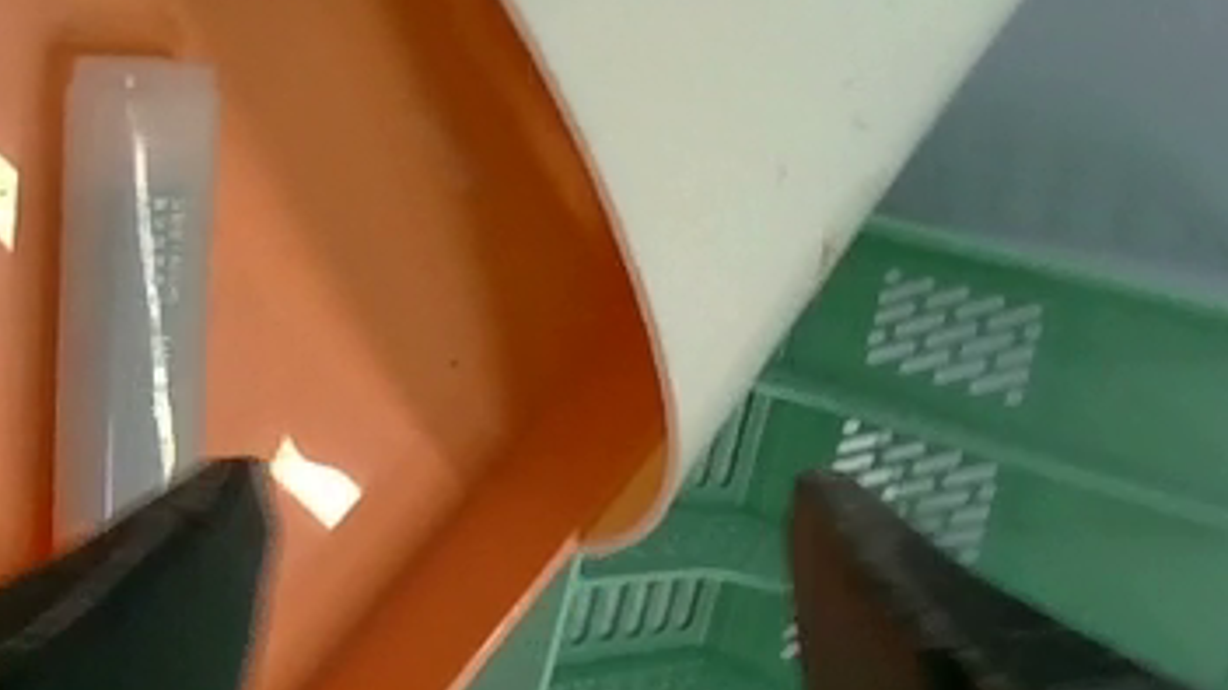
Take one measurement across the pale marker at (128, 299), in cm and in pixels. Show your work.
Real span ≈ 2.2 cm
Edge pixels: (61, 298), (208, 302)
Span in the image = √((208 − 61)² + (302 − 298)²) = 147 px
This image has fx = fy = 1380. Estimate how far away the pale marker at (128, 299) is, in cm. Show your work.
Depth = focal length × real span ÷ span in the image = 1380 × 2.2 ÷ 147 = 20.7 cm
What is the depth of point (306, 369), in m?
0.256
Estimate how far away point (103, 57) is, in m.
0.202
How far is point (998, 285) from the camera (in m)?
0.656
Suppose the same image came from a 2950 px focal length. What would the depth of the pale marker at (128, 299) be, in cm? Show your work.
Depth = focal length × real span ÷ span in the image = 2950 × 2.2 ÷ 147 = 44.1 cm
